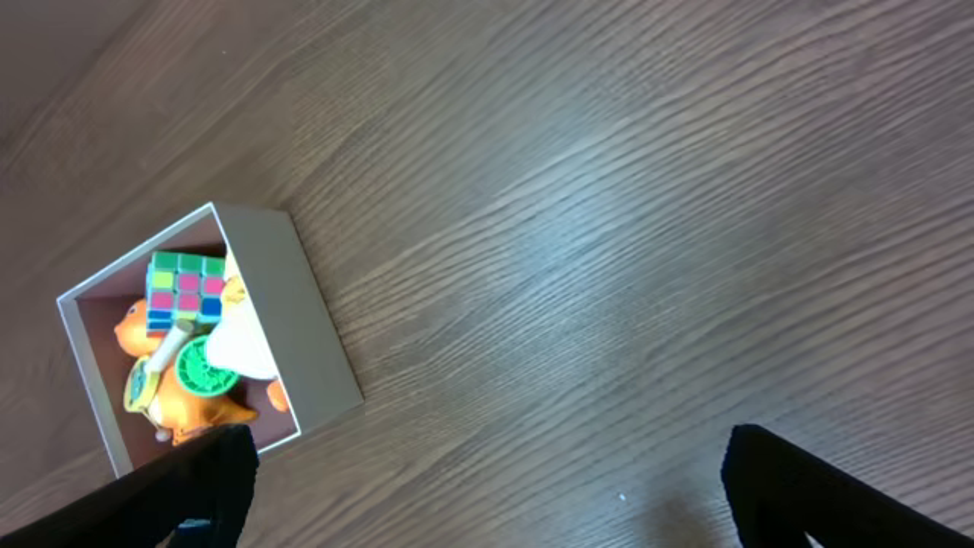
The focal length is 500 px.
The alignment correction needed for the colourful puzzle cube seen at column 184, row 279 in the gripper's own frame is 25.6 centimeters left and 10.8 centimeters down.
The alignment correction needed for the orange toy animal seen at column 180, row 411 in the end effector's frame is 26.4 centimeters left and 21.5 centimeters down.
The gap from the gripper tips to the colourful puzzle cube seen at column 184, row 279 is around 41.1 centimeters.
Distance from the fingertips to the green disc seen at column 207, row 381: 40.2 centimeters.
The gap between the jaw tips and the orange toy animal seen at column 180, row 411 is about 43.0 centimeters.
